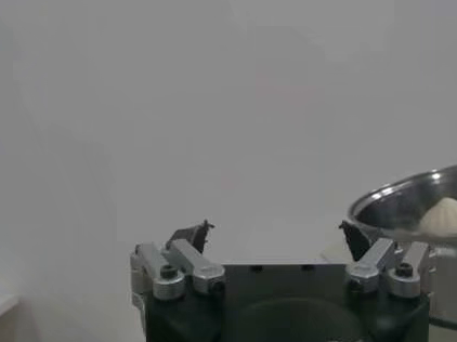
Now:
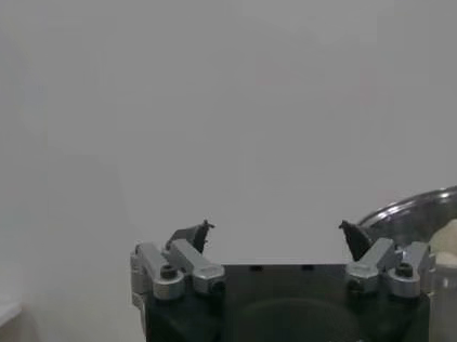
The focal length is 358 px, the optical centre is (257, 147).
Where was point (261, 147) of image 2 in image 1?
[255, 135]
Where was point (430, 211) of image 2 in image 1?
[422, 192]
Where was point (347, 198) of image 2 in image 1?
[340, 184]
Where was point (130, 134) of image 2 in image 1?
[124, 124]
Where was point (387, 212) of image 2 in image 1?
[381, 193]
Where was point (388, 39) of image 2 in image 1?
[378, 27]
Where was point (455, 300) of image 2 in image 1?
[446, 268]
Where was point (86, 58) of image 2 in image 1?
[78, 49]
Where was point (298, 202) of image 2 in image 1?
[292, 189]
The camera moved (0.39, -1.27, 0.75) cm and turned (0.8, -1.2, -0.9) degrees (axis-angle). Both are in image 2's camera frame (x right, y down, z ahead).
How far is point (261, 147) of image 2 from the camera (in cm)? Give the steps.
Same point in image 1: (255, 135)
Lens distortion: small
Corrected for the turn = (255, 135) rotated by (-0.8, 1.2, 0.9) degrees = (263, 140)
Parallax in y = 140 − 147 = -7 px, too small to triangulate
Depth ≈ 68.7 cm
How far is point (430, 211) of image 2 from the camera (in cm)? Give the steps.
Same point in image 1: (422, 192)
Lens distortion: small
Corrected for the turn = (422, 192) rotated by (-0.8, 1.2, 0.9) degrees = (431, 200)
Parallax in y = 200 − 211 = -11 px
Pixels from centre = 200 − 147 = 53 px
Depth = (focal length × move down − pixels from centre × move ahead) ÷ parallax = (358 × (-1.27) − 53 × 0.75) ÷ (-11) = (-454.66 − 39.75) ÷ (-11) = -494.41 ÷ (-11) = 44.9 cm
